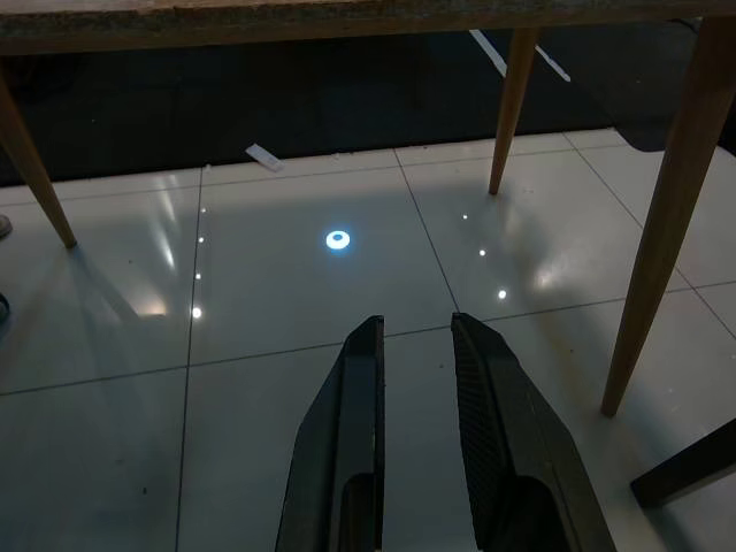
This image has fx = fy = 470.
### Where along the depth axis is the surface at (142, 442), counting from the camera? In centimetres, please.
I'd estimate 82.3 centimetres.

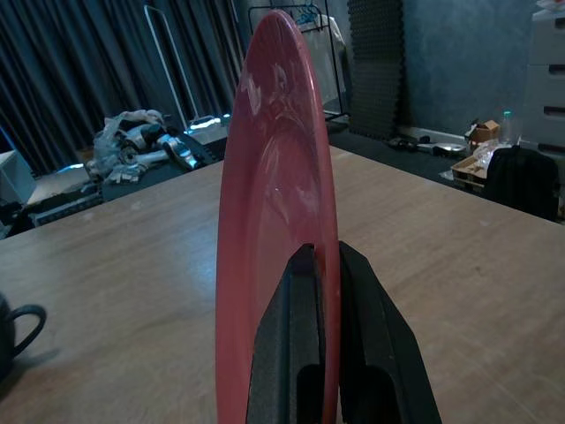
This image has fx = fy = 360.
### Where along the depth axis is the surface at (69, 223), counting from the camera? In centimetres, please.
I'd estimate 67.8 centimetres.

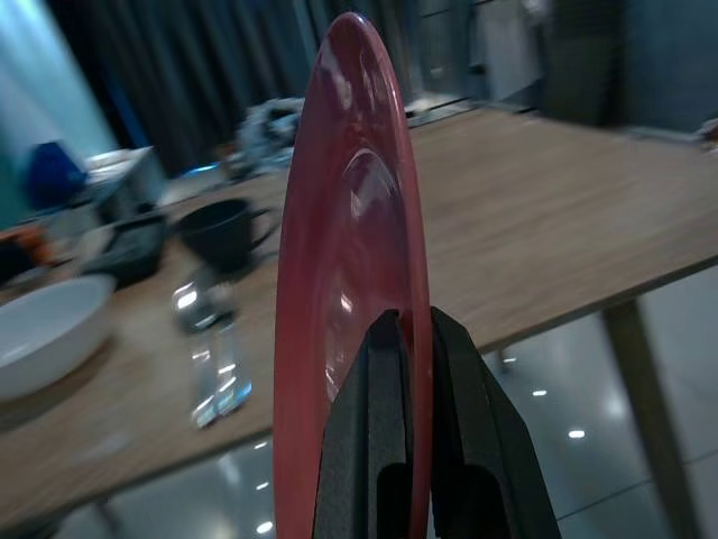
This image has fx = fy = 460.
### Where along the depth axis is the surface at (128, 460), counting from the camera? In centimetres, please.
I'd estimate 28.3 centimetres.

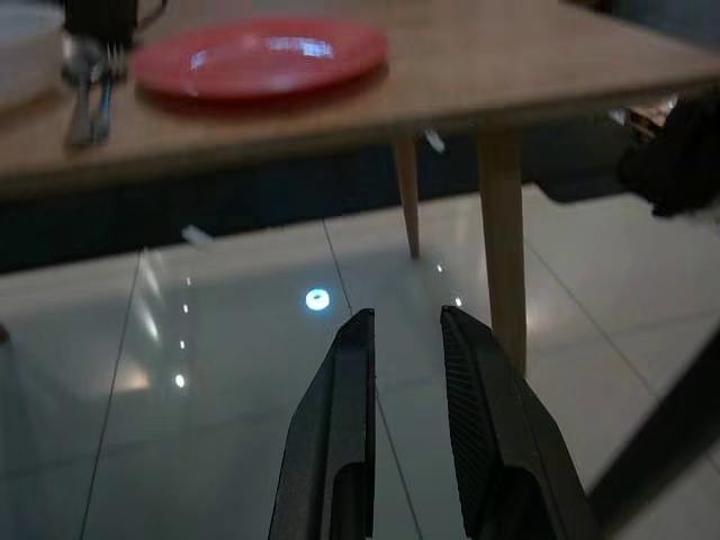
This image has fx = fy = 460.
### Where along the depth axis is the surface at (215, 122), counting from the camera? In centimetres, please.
I'd estimate 31.7 centimetres.

